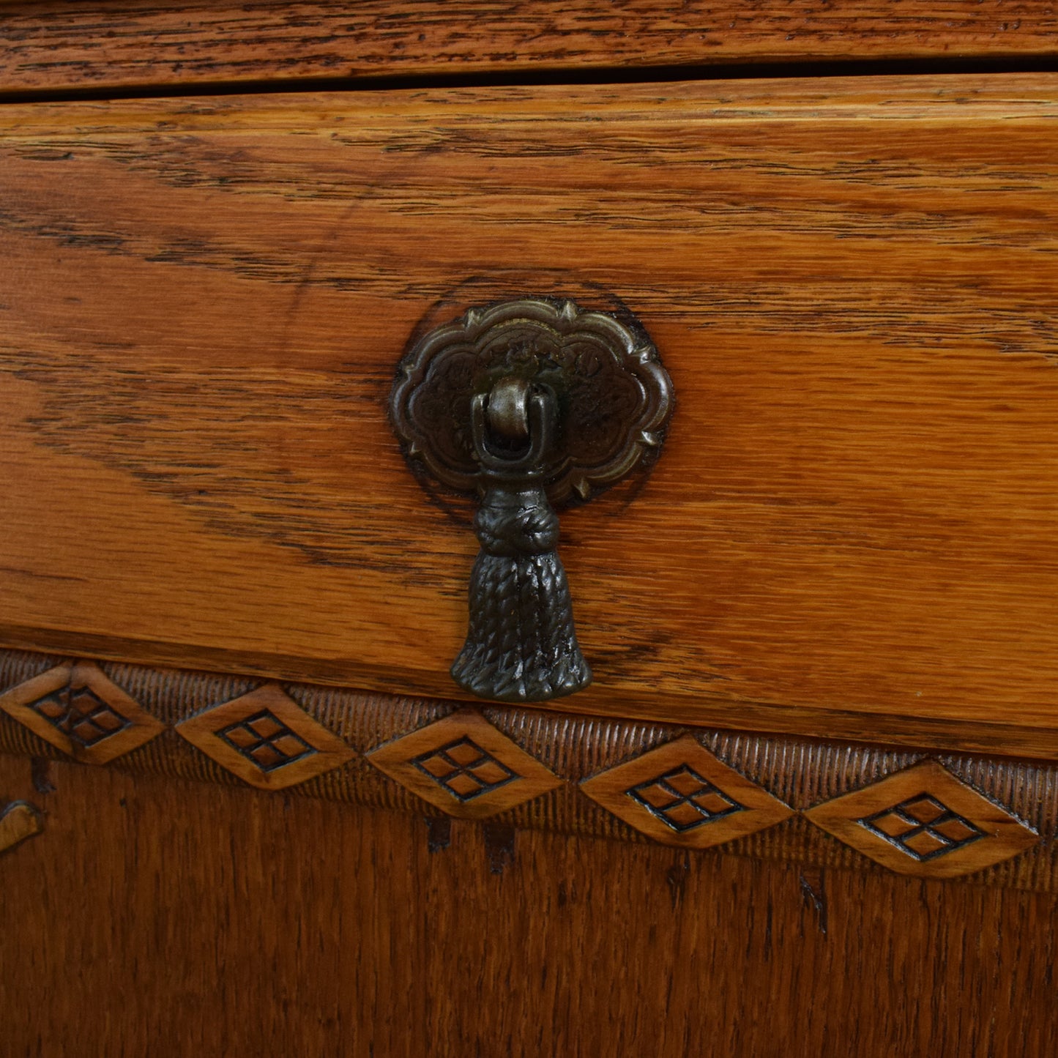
Input: Distance of the aged brass hardware @ (527, 460) relative to point (10, 154), in mm?
Output: About 104 mm
Input: For this image, determine the depth of the carved diamond motif @ (925, 824). Give it in mm.
Output: About 243 mm
Input: depth from camera for the aged brass hardware
Give it in mm.
Output: About 233 mm
Input: Which object lies further away from the lens, point (952, 73) or point (261, 713)?
Output: Point (261, 713)
Input: Give the 3D distance separating point (293, 348) and the carved diamond motif @ (925, 824). Give it in mm.
Output: About 128 mm
